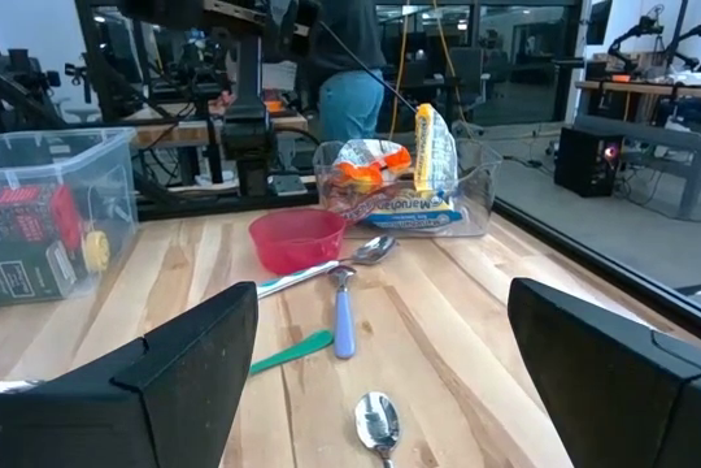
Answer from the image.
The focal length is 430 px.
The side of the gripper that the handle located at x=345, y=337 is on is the left.
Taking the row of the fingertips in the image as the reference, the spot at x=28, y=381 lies below it.
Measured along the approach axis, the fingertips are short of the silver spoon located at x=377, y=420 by 0.124 meters.
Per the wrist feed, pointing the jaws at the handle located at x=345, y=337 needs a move down.
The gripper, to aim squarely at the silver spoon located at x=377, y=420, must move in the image down.
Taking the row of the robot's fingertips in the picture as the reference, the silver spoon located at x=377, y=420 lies below it.
